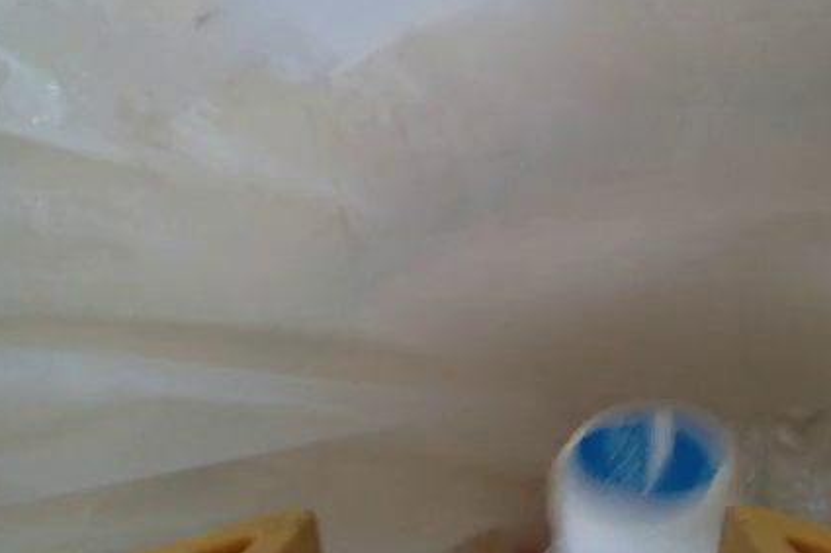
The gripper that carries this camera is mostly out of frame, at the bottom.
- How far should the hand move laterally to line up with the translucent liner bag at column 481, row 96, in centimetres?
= left: 0.8
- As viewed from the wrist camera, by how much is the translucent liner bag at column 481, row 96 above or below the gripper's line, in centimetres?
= up: 3.5
